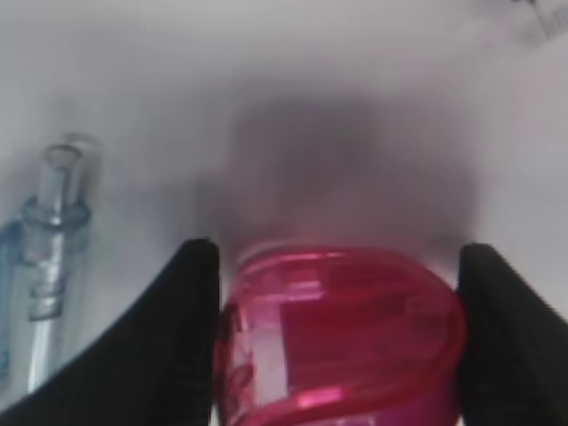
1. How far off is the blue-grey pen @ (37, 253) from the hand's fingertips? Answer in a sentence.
The blue-grey pen @ (37, 253) sits 51 mm from the gripper's fingertips.
